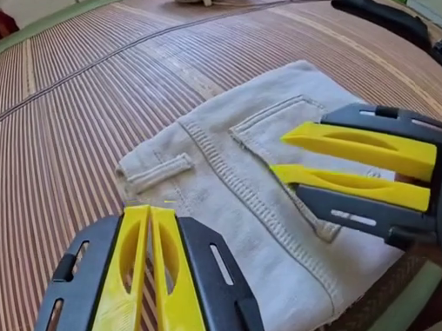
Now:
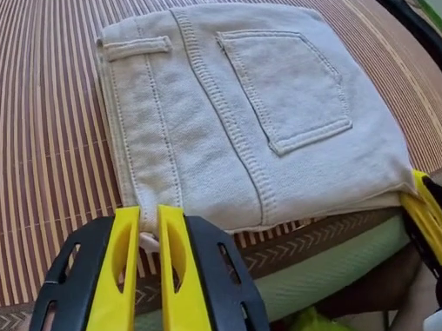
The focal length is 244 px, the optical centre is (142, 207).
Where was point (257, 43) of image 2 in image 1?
[269, 123]
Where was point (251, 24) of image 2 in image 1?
[258, 105]
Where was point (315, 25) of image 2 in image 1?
[310, 78]
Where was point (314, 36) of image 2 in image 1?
[314, 90]
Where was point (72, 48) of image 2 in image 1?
[91, 170]
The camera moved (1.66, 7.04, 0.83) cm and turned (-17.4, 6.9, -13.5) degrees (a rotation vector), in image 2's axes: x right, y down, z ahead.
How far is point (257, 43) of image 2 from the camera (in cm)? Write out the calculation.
Same point in image 1: (269, 123)
Lens distortion: too large to triangulate
Depth by eye: about 28.7 cm
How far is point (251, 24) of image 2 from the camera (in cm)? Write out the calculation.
Same point in image 1: (258, 105)
Lens distortion: too large to triangulate
Depth by eye: about 29.0 cm
